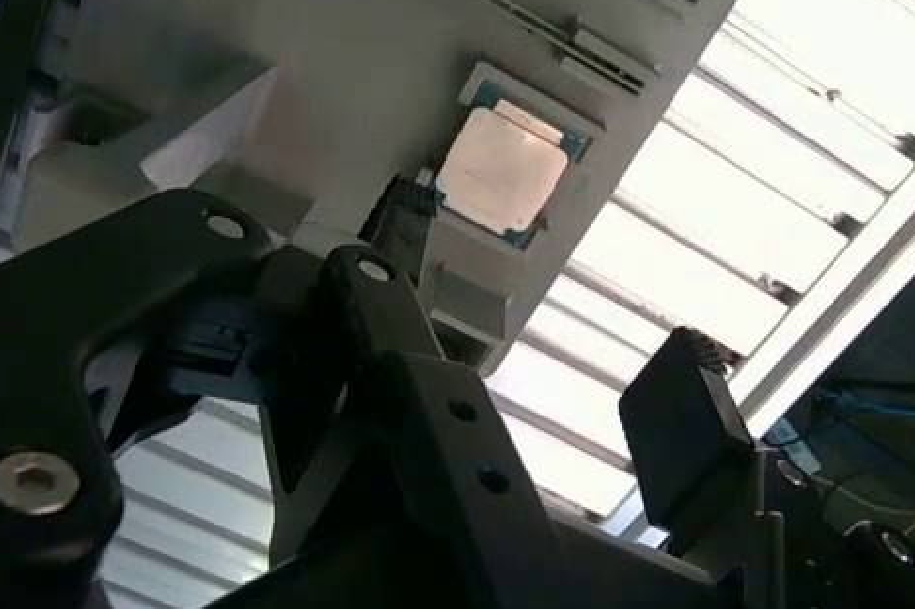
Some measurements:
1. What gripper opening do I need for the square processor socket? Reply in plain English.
I'd put it at 0.043 m.
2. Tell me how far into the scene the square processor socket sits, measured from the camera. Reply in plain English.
Close to 0.304 m.
